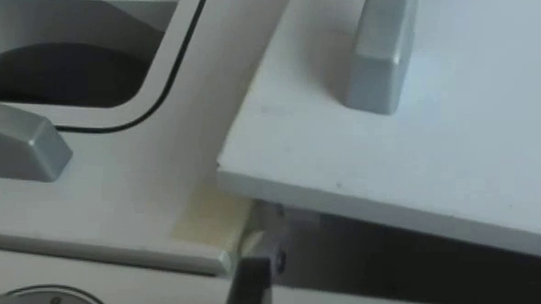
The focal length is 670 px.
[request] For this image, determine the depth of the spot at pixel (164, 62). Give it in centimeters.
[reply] 25.6 cm
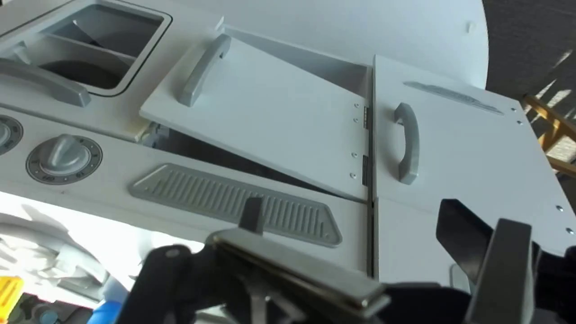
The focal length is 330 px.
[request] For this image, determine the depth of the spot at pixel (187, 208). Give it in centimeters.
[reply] 28.9 cm
